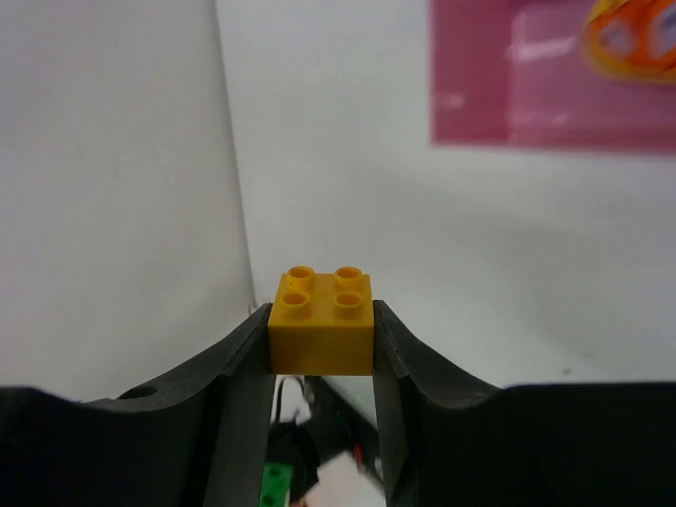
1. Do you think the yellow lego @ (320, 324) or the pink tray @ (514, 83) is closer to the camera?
the yellow lego
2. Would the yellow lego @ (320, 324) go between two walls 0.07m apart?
yep
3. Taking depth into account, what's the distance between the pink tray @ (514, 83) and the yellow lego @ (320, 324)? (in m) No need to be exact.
0.19m
